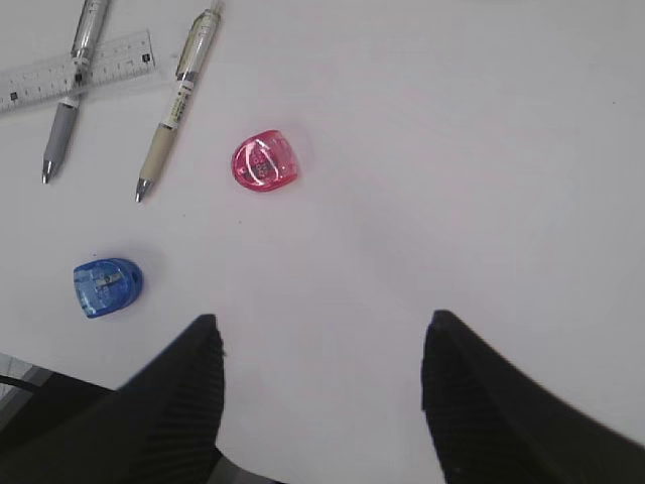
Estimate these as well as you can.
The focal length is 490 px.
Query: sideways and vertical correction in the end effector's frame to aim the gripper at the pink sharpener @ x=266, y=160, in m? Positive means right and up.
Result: (-0.031, -0.024)
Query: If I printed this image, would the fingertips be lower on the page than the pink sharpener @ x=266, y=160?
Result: yes
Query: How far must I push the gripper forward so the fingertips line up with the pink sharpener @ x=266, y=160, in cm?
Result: 21.3
